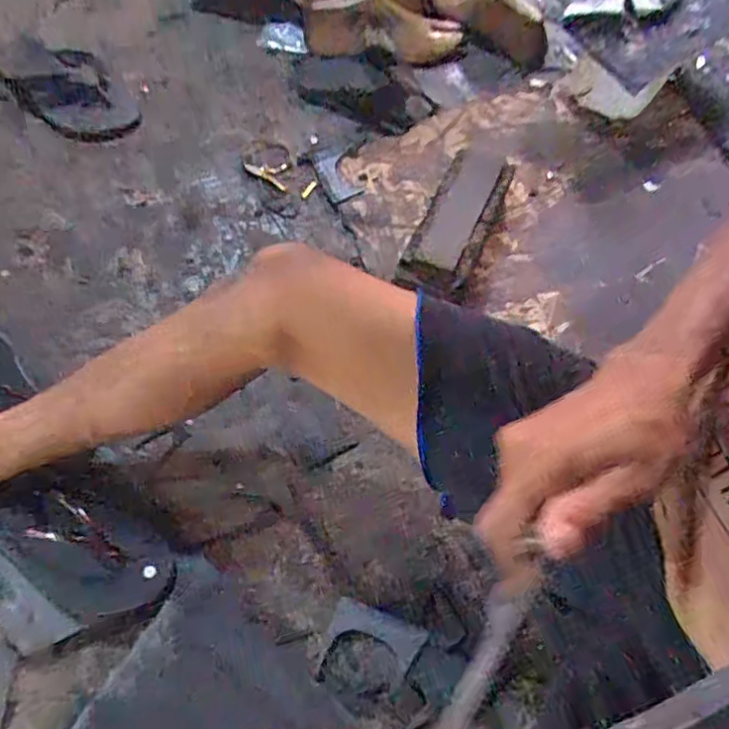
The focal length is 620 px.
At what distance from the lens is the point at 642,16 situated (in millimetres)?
857

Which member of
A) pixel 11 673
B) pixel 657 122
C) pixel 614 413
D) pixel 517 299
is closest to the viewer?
pixel 614 413

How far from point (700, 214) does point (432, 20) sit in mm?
504

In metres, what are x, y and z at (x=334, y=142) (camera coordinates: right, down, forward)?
(-0.043, -0.318, 0.890)

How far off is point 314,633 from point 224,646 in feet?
0.29

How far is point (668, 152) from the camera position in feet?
2.87

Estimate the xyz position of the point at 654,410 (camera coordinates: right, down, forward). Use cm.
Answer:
(16.0, 2.5, 34.4)

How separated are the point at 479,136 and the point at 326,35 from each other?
260 millimetres

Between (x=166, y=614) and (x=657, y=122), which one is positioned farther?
(x=657, y=122)

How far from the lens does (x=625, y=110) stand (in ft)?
2.90

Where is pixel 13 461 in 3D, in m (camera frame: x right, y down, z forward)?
(-0.345, 0.095, 0.611)

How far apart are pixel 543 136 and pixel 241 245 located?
0.45 metres

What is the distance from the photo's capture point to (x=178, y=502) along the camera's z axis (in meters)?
0.66

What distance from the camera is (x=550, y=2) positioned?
1.09 m

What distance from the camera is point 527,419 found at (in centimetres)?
38.2

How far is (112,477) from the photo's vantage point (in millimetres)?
647

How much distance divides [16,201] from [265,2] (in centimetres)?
50.8

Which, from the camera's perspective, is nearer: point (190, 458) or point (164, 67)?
point (190, 458)

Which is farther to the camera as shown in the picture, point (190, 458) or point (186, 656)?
point (190, 458)

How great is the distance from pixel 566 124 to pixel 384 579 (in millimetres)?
674

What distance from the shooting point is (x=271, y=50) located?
100.1 cm

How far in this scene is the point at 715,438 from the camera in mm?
372

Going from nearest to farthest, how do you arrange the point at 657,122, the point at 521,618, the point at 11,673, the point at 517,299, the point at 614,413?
1. the point at 521,618
2. the point at 614,413
3. the point at 11,673
4. the point at 517,299
5. the point at 657,122
